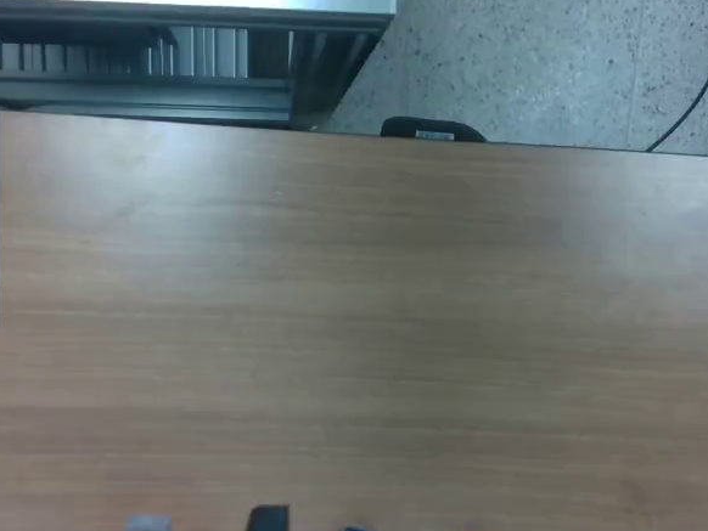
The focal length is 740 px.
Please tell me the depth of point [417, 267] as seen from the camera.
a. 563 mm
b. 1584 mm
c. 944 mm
a
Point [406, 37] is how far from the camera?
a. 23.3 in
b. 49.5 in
b
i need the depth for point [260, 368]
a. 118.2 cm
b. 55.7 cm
b
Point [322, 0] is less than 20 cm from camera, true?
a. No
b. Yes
a
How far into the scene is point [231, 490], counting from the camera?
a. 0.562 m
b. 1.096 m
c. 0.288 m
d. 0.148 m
a
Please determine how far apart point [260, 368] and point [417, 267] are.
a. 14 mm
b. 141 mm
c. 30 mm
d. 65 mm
b
